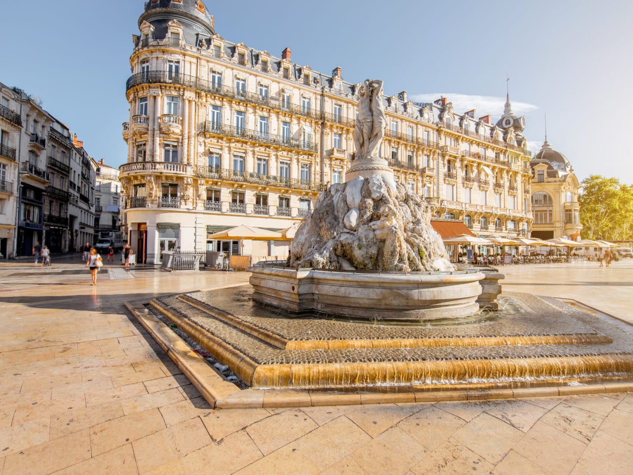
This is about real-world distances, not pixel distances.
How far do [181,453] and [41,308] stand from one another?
7.51 metres

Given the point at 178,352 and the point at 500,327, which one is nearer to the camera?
the point at 178,352

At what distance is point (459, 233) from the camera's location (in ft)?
89.2

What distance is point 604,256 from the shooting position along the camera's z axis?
3607cm

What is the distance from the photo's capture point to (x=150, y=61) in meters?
25.1

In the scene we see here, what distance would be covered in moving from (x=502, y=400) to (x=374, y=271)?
12.2 feet

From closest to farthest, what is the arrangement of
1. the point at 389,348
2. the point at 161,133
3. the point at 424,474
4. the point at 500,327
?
the point at 424,474, the point at 389,348, the point at 500,327, the point at 161,133

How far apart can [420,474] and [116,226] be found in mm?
73817

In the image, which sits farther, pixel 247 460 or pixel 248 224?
pixel 248 224

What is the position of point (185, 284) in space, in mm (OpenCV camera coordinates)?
(-4970, 1767, 12857)

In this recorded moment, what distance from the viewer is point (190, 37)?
2641cm

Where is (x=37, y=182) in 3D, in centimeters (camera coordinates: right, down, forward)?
(-2589, -512, 3102)

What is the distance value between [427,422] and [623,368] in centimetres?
298

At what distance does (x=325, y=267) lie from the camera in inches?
294

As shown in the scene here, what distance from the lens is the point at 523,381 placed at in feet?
12.8

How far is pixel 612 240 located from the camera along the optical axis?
59094mm

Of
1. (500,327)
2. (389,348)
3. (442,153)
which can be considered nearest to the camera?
(389,348)

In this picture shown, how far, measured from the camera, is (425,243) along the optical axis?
797 centimetres

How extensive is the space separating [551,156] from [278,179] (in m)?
47.0

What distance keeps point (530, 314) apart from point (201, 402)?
6433mm

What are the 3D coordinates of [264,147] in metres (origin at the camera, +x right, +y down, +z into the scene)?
(-4.36, -7.46, 28.31)

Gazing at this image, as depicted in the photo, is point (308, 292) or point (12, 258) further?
point (12, 258)

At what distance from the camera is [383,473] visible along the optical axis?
2.42 m
